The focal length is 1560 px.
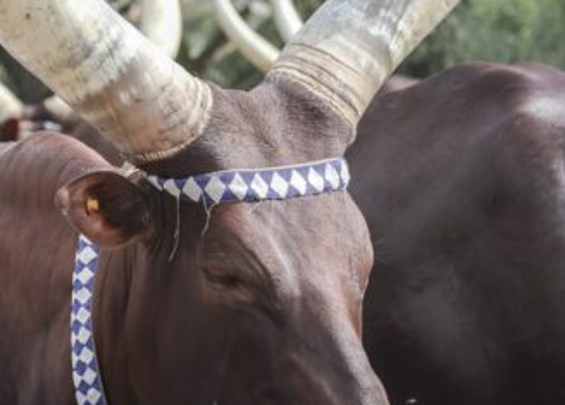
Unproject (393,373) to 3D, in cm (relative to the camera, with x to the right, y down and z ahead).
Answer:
(25, 39, 362)

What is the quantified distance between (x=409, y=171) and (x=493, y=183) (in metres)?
0.23

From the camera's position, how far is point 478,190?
11.8 ft

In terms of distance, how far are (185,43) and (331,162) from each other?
239 inches

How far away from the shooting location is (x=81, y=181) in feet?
8.35

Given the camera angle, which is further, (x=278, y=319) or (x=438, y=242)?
(x=438, y=242)

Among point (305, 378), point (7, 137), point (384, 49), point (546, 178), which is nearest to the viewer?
point (305, 378)

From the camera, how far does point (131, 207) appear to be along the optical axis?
2.63 metres

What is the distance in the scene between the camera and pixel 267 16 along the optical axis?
29.0ft

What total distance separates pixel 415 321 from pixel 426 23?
2.87 feet

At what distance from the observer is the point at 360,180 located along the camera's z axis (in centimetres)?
381

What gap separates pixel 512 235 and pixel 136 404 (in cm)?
111

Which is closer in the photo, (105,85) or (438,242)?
(105,85)

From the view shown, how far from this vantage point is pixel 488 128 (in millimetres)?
3685

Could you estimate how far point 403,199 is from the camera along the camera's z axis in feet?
12.1

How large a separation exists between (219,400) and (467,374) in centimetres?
113

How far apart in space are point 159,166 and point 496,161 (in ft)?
4.01

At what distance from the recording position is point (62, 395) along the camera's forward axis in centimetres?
286

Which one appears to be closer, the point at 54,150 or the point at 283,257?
the point at 283,257

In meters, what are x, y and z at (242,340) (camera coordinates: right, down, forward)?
(-0.06, 0.22, 2.49)

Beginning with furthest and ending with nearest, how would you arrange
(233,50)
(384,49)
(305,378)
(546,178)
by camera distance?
1. (233,50)
2. (546,178)
3. (384,49)
4. (305,378)

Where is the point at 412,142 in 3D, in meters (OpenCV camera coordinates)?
(0.32, -0.15, 3.81)

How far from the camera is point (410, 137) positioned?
383 cm
